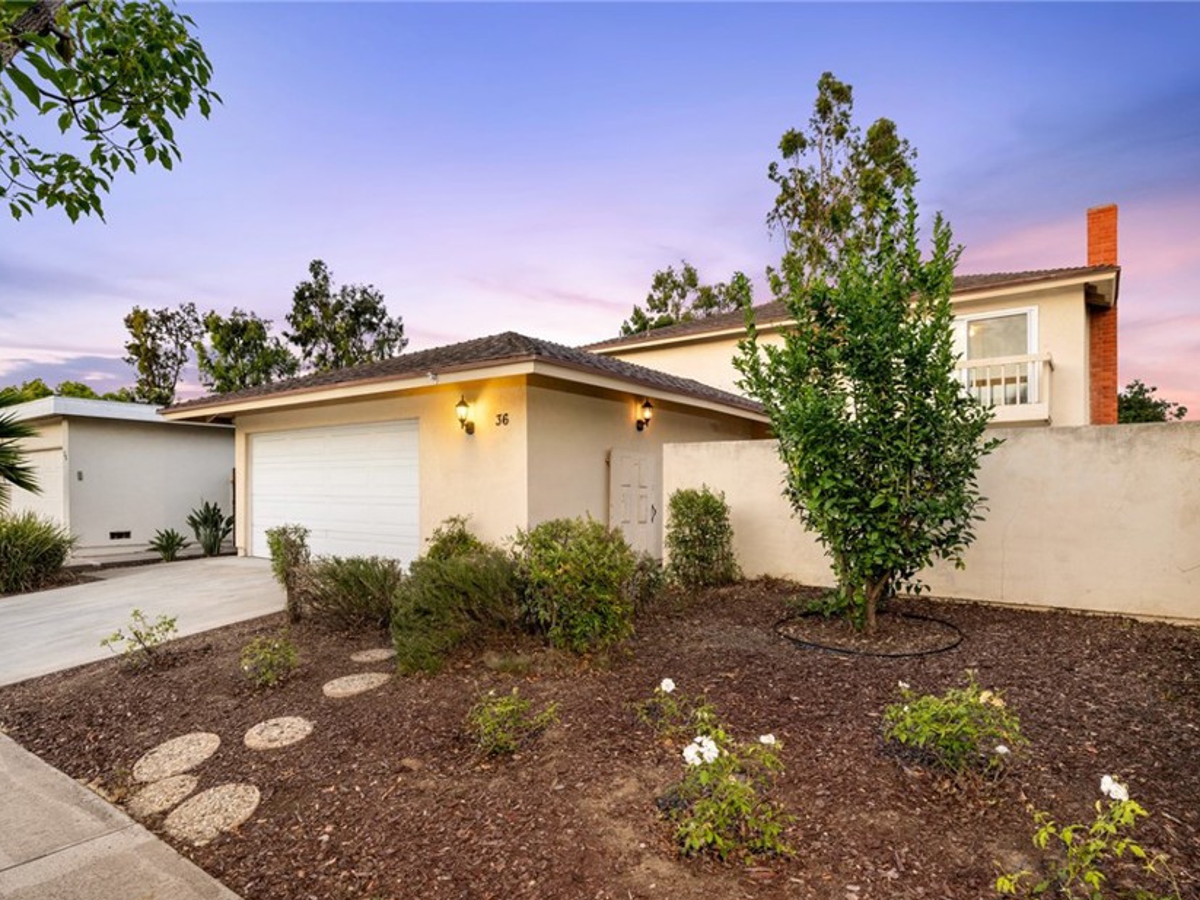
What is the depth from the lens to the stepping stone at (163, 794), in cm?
312.9
